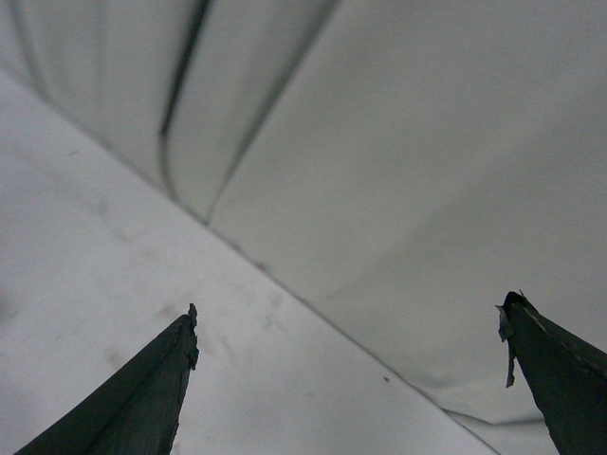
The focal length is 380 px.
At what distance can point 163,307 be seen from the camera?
0.334 metres

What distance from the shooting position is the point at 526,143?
195 millimetres

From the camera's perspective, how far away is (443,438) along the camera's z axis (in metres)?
0.395

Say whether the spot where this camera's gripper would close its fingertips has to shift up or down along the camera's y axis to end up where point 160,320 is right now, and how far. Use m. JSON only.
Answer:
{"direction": "down", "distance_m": 0.055}

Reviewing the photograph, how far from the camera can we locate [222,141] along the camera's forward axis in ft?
0.945

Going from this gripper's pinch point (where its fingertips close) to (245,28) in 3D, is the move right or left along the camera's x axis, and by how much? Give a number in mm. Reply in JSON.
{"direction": "left", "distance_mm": 42}

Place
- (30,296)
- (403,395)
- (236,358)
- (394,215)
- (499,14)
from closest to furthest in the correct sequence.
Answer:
(499,14) → (394,215) → (30,296) → (236,358) → (403,395)

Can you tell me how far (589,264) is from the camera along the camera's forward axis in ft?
0.720

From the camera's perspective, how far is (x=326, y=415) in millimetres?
348

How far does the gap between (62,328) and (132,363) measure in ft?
0.852

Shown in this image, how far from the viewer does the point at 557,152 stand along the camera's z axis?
0.628 ft

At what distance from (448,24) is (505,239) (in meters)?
0.131

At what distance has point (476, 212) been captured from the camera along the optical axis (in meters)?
0.232

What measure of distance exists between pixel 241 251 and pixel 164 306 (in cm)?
9.6

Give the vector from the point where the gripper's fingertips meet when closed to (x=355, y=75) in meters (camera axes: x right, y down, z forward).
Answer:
(0.020, -0.109, 0.108)

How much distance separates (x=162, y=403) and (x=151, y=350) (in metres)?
0.012

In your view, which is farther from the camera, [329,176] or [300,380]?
[300,380]

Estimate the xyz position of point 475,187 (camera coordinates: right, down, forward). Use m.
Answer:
(0.101, -0.026, 0.222)

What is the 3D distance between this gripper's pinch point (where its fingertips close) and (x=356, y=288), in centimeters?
24.1

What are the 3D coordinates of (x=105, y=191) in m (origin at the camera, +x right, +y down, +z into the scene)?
(-0.197, -0.040, 0.374)

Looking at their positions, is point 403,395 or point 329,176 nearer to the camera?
point 329,176

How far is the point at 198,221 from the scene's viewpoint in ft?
1.313

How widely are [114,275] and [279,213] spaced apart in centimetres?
15.6

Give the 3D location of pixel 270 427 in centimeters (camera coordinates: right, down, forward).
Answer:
(-2.8, 16.6, 31.9)

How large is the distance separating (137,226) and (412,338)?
0.282 m

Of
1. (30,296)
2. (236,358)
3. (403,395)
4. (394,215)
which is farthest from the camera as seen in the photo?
(403,395)

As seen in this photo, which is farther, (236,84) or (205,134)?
(205,134)
